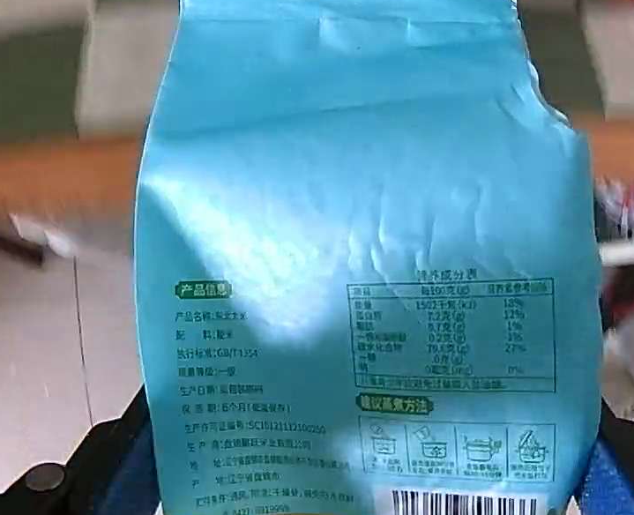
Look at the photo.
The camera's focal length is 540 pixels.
Prompt: I'd like the distance from the camera to the surface at column 627, row 392. Round it. Spell it out.
Response: ninety-four centimetres

Prompt: When you look at this photo, can you tell me which of the two, the surface at column 70, row 333 or the surface at column 340, row 135, is positioned farther away from the camera that took it?
Response: the surface at column 70, row 333

Prompt: Let me know the depth of the blue pouch at column 362, row 239. Round it. Spell it out.
Response: nine centimetres

Prompt: How far away from the viewer does the surface at column 102, row 456 sit? Round it. Spell it out.
Response: eight centimetres

Prompt: Let me check the distance from the surface at column 340, row 135 to the surface at column 280, row 288. Round it. Spell it out.
Response: three centimetres

Prompt: What's the range from the camera to the surface at column 280, row 288? Round it. Spell it out.
Response: nine centimetres

